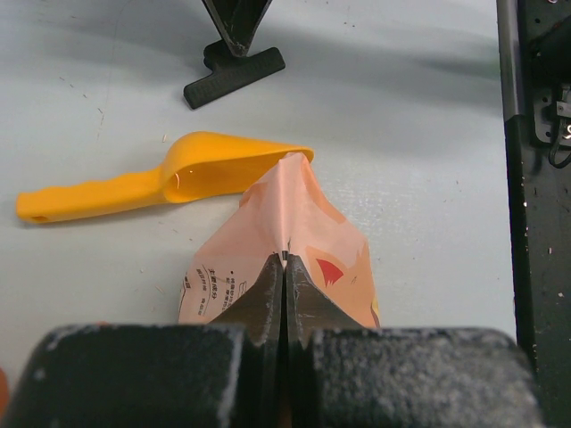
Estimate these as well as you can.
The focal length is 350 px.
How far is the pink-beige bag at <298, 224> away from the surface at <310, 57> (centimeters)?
25.0cm
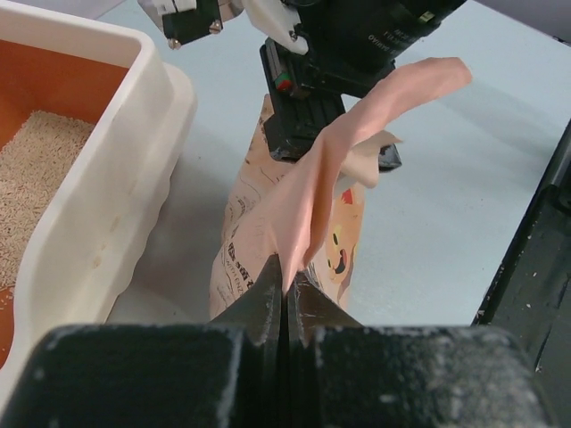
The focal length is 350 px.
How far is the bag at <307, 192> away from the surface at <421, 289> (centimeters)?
33.5cm
